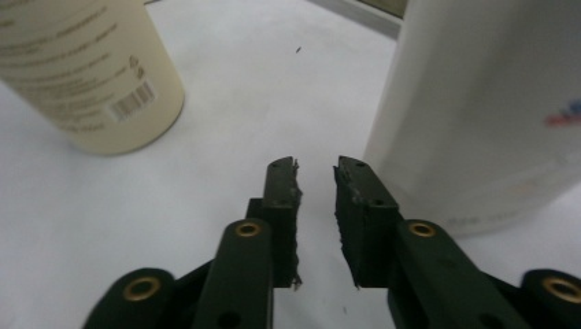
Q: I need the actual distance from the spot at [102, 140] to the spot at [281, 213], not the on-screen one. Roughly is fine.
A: 140 mm
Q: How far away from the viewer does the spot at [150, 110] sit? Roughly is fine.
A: 169 mm
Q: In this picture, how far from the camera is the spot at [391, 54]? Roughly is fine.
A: 212 mm
